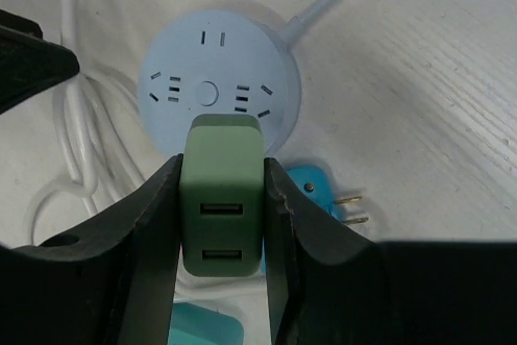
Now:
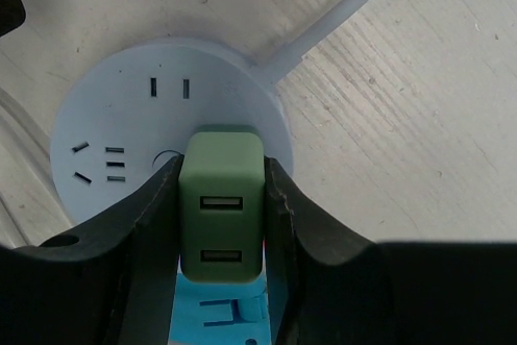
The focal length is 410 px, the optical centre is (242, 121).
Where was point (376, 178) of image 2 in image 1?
[445, 148]
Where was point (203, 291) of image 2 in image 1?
hidden
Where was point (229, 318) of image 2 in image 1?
hidden
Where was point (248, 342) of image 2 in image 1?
hidden
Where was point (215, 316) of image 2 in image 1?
hidden
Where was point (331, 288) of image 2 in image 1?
on the gripper
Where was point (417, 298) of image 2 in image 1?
on the gripper
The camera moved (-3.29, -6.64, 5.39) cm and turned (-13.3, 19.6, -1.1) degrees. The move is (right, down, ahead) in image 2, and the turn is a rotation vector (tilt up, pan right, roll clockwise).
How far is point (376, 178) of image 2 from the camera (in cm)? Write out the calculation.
Same point in image 1: (445, 148)
Lens distortion: small
Corrected for the turn = (445, 148) rotated by (13.3, -19.6, 1.1) degrees = (292, 56)
Shift in y = 56 − 178 = -122 px
Pixels from centre = 56 − 121 = -65 px
Depth = (focal length × move down − pixels from centre × move ahead) / shift = (410 × (-6.64) − (-65) × 5.39) / (-122) = (-2722.4 − (-350.35)) / (-122) = -2372.05 / (-122) = 19.4 cm
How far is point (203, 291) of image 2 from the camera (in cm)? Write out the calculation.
Same point in image 1: hidden, so can't triangulate
Estimated depth ≈ 19.7 cm
